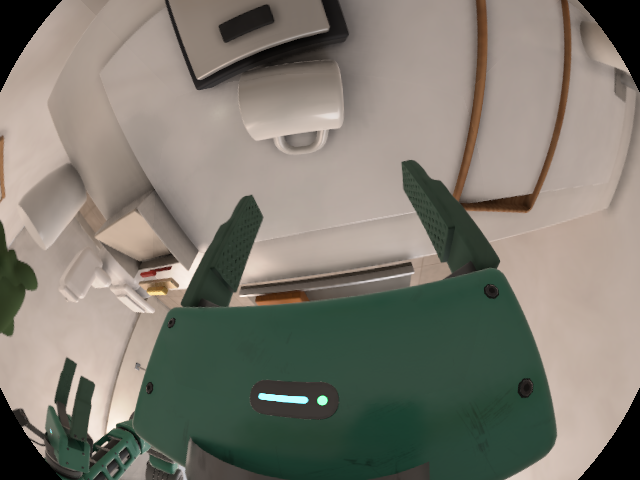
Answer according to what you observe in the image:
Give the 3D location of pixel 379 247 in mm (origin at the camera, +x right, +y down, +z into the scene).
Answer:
(90, 11, 311)

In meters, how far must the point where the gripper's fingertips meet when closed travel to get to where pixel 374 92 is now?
0.12

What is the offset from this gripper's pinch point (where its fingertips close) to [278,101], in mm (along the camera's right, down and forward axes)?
(-34, -64, -16)

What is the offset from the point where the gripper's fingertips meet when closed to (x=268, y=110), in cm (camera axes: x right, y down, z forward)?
(-4.2, -5.9, -1.2)

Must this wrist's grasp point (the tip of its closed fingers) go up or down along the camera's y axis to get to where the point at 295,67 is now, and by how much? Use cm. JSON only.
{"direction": "up", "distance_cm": 9.2}

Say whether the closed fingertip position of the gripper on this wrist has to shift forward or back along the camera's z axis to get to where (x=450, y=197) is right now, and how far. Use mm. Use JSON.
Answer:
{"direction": "back", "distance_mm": 57}

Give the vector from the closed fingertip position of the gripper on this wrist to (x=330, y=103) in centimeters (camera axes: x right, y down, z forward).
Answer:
(0.3, -6.2, -1.3)

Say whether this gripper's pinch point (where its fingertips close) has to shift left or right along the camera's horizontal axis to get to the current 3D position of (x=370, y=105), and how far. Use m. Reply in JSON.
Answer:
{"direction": "right", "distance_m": 0.044}

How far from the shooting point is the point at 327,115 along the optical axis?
138 millimetres

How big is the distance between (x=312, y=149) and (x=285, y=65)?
9.3cm

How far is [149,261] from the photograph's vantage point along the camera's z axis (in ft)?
1.13

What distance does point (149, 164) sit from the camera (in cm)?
20.5

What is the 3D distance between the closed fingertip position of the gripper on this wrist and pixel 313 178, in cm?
9.4

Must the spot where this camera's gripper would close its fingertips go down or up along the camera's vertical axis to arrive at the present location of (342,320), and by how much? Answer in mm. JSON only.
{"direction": "down", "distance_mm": 52}

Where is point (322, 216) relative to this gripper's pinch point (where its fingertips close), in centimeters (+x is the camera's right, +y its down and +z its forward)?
(-0.2, 0.5, 12.3)

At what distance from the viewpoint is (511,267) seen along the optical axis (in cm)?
82.8

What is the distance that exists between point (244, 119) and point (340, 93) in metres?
0.07

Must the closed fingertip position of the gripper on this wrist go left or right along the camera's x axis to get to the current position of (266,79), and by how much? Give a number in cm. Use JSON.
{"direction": "left", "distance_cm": 4.3}

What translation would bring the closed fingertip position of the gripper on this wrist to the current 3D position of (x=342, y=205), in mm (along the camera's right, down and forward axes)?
(22, -7, 111)

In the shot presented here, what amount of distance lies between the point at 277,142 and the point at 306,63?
8.6cm
